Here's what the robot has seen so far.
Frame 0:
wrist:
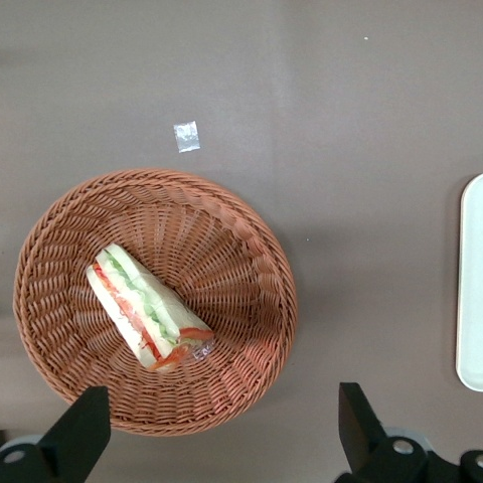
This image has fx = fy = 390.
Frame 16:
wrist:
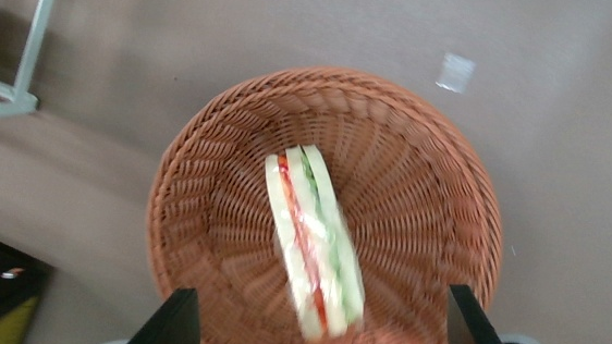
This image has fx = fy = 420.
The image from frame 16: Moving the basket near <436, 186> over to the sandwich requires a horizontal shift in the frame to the left.
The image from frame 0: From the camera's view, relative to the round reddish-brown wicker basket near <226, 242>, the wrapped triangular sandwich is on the left.
